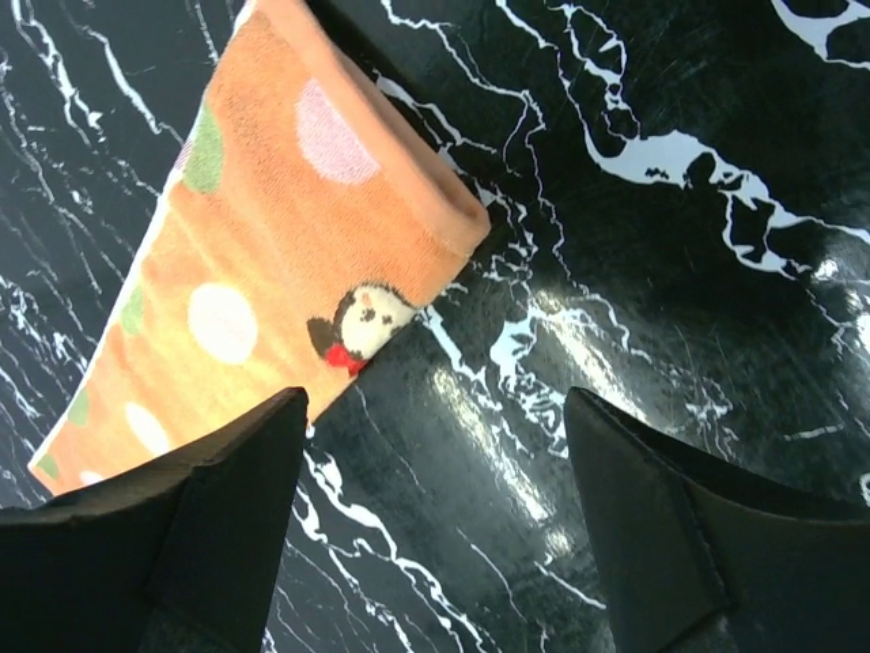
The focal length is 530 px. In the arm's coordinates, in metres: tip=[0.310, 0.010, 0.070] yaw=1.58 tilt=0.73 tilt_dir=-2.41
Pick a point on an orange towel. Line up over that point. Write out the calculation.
Orange towel: at (313, 223)
Spot straight below the gripper: (518, 336)
Offset right in the image ≈ -0.077 m
Offset up in the image ≈ 0.040 m
Image right, in the arm's axes = (cos(yaw), sin(yaw)) = (cos(1.58), sin(1.58)) = (-0.009, 1.000)
Image up, in the arm's axes = (-sin(yaw), cos(yaw)) = (-1.000, -0.009)
Move = offset right · image right + offset up · image up = -0.077 · (-0.009, 1.000) + 0.040 · (-1.000, -0.009) = (-0.039, -0.077) m
Goal = tip + move = (0.310, 0.010) + (-0.039, -0.077) = (0.271, -0.067) m
Distance to move = √((-0.039)² + (-0.077)²) = 0.086 m
Lined up before the move (within 0.02 m)? 0.086 ≥ 0.02, so no
